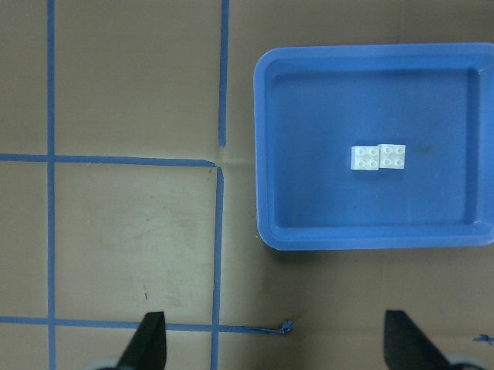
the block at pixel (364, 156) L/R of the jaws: Right.
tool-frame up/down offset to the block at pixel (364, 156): Up 6.4 centimeters.
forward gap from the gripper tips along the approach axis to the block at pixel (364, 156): 32.5 centimeters.
